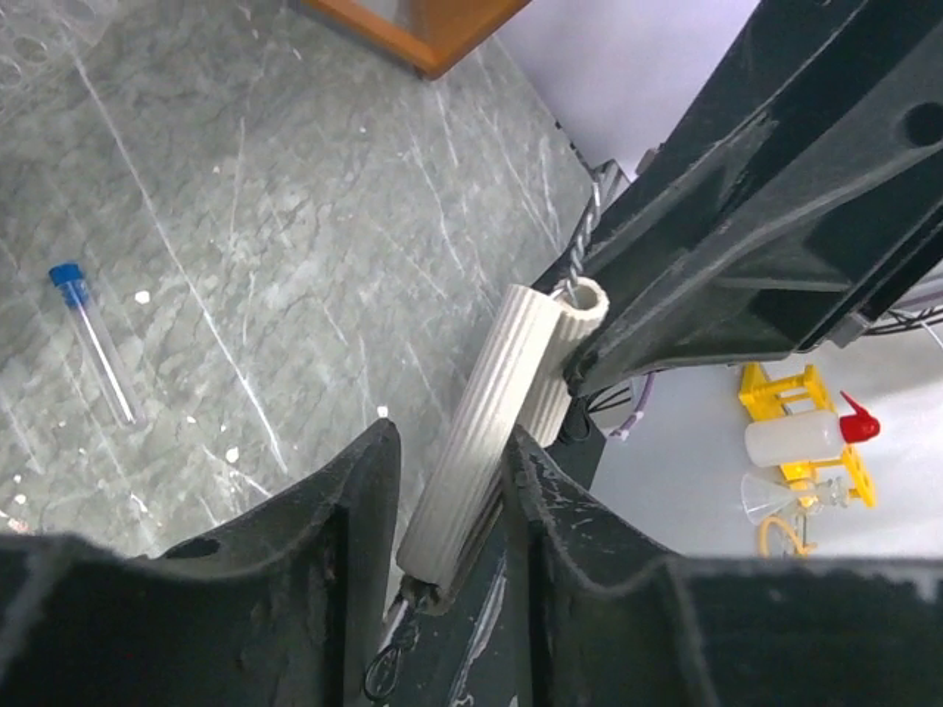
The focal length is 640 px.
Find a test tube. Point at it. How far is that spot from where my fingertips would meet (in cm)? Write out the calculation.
Where the fingertips would meet: pixel (449, 432), depth ~ 14.9 cm
Test tube: pixel (67, 273), depth ~ 29.9 cm
Forward = object depth - fingertip depth = 29.9 - 14.9 = 15.0 cm
Right of the fingertips ~ -18.8 cm
Down from the fingertips ~ -5.7 cm
Distance = sqrt(forward**2 + right**2 + down**2) = sqrt(15.0**2 + (-18.8)**2 + (-5.7)**2) = 24.7 cm
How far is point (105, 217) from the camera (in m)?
0.326
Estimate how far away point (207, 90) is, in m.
0.391
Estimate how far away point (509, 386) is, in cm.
12.1
